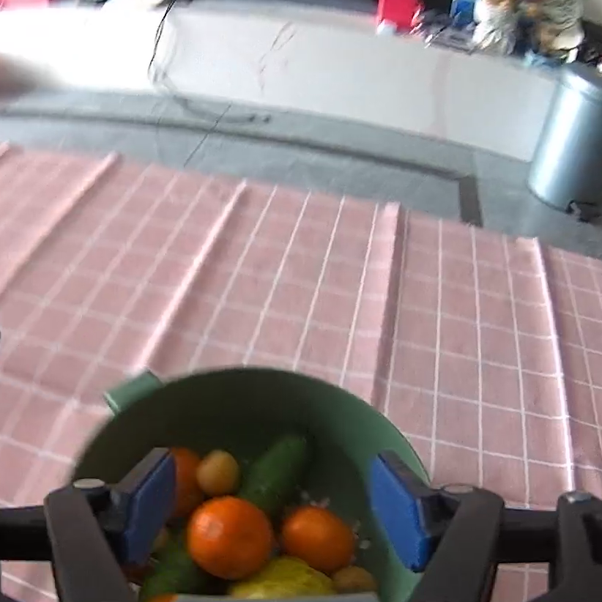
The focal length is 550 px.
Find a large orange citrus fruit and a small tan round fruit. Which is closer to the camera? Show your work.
Large orange citrus fruit: pixel (231, 537), depth ≈ 25.9 cm
Small tan round fruit: pixel (218, 472), depth ≈ 29.7 cm
Comparison: 25.9 < 29.7
Closer: large orange citrus fruit
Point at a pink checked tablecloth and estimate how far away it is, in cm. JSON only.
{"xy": [211, 277], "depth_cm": 49.6}
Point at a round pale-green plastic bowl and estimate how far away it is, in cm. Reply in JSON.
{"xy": [350, 413], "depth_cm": 31.9}
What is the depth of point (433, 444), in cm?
38.9
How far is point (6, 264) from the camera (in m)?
0.494
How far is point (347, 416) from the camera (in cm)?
32.1
